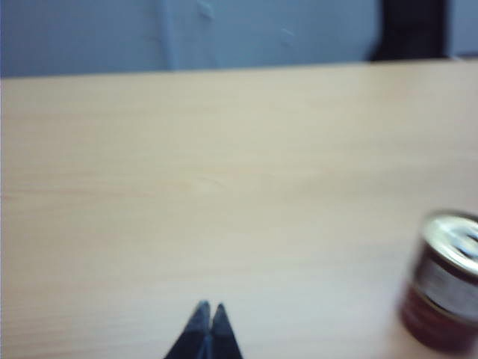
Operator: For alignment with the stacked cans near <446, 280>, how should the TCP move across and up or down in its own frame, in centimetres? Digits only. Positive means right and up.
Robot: 12.6, -6.9
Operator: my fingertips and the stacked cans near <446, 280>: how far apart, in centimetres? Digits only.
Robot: 16.6
